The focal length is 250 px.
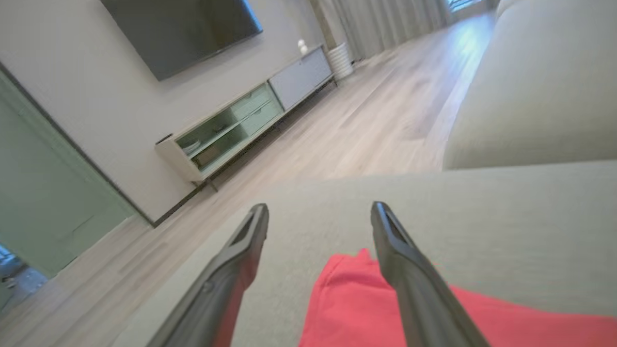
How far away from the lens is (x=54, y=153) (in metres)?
2.22

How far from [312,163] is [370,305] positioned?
55.19 inches

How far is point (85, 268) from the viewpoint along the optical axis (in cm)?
201.1

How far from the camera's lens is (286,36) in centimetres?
302.2

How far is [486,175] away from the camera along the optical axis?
313 mm

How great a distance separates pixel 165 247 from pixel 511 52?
190.8 cm

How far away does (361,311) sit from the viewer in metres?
0.19

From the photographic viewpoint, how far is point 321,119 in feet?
7.45

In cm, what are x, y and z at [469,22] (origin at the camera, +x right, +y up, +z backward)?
(167.3, 156.6, -262.9)

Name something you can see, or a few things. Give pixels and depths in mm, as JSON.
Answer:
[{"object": "garment", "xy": [357, 314], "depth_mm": 189}]

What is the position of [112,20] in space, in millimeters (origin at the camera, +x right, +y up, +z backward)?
(-1423, 1112, -1884)

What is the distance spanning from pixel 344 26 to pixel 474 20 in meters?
1.71

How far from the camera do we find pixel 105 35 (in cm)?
185.6

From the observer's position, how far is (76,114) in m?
1.74

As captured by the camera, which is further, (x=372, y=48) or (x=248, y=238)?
(x=372, y=48)

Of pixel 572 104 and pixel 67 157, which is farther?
pixel 67 157

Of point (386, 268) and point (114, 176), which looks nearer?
point (386, 268)

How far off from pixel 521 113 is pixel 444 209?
0.28m
